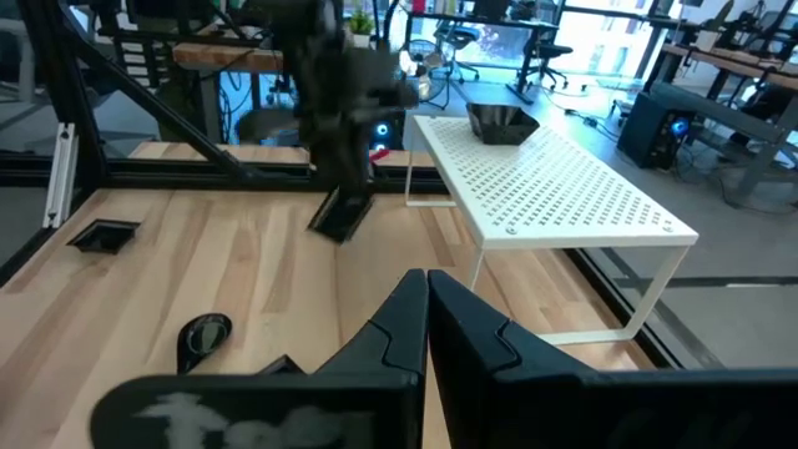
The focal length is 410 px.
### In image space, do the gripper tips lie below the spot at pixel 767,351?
No

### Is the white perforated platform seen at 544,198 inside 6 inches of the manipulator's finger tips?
No

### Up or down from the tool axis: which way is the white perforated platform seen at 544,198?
Down

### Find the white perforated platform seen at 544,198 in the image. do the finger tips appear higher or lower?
Lower

